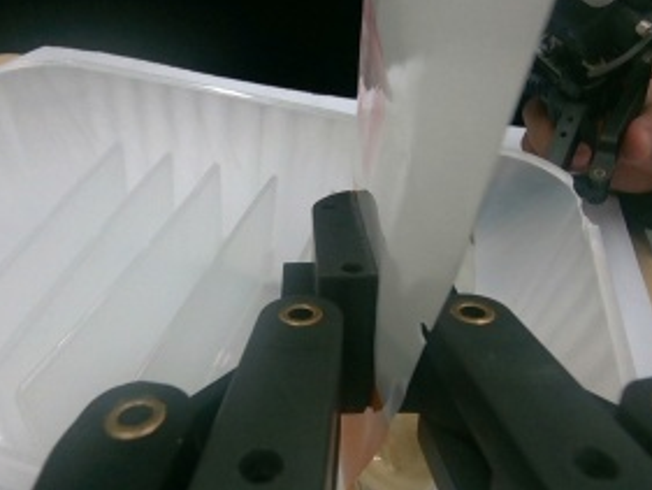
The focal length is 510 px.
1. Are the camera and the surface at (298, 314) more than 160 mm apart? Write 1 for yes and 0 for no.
0
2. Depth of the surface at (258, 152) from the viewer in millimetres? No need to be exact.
The camera is separated from the surface at (258, 152) by 215 mm.
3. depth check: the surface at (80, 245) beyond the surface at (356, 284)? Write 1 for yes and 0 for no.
1
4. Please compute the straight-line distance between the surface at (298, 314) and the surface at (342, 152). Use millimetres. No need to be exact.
The direct distance between the surface at (298, 314) and the surface at (342, 152) works out to 136 mm.
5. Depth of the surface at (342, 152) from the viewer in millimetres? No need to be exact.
Relative to the camera, the surface at (342, 152) sits at a depth of 205 mm.
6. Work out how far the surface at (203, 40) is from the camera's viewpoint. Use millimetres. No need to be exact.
Looking through the camera, the surface at (203, 40) is about 967 mm away.
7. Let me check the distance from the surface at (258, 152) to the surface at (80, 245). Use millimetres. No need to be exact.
Measured in 3D, the distance from the surface at (258, 152) to the surface at (80, 245) is 81 mm.
